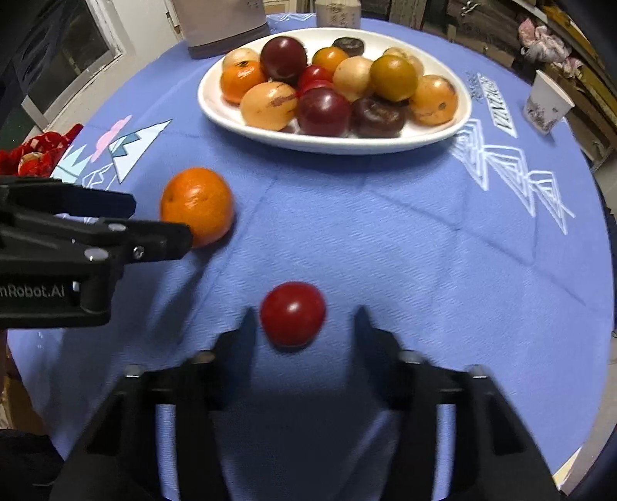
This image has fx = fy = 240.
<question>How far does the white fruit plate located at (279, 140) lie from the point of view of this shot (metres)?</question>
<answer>~0.127 metres</answer>
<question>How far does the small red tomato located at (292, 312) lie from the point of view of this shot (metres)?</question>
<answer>~0.104 metres</answer>
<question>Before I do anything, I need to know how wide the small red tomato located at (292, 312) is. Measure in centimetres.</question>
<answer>~3.2 centimetres</answer>
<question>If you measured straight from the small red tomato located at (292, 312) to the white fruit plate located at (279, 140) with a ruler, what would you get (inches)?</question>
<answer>~3.8 inches</answer>
